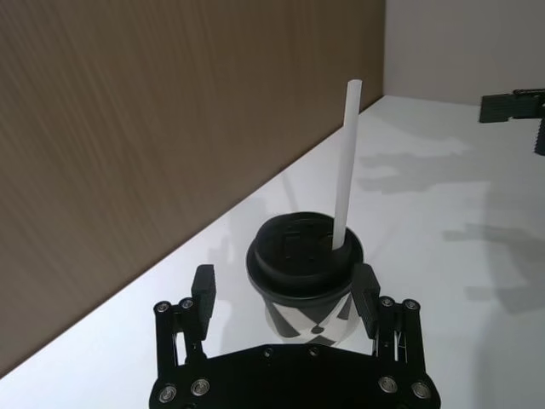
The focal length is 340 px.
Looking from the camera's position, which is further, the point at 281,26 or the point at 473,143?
the point at 473,143

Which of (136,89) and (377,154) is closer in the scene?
(136,89)

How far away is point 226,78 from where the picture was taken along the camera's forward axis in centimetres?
41.5

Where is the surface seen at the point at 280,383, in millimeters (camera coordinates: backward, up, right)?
(-118, -63, 3)

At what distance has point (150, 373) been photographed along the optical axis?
0.297m

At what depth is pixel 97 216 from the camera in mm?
340

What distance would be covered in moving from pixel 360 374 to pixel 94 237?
0.311 meters

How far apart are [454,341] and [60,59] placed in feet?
1.339

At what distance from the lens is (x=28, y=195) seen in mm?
285

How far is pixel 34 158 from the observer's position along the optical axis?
28.0 cm

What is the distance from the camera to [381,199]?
457 millimetres

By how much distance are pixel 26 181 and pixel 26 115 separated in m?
0.055

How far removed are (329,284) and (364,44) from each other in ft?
1.920

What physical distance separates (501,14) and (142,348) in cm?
69.3

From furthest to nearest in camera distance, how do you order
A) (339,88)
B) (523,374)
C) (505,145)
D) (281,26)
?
(339,88)
(505,145)
(281,26)
(523,374)

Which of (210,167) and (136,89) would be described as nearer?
(136,89)

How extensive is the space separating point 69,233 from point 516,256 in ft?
1.501

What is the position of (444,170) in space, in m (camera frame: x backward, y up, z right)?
(-0.496, 0.052, 0.257)

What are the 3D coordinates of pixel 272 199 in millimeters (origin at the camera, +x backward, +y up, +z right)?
(-487, 9, 1)

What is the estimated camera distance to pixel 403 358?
0.462 feet

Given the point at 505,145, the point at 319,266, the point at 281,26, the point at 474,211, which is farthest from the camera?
the point at 505,145

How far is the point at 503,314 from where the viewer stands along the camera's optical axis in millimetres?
301

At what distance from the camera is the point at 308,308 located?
0.757 feet
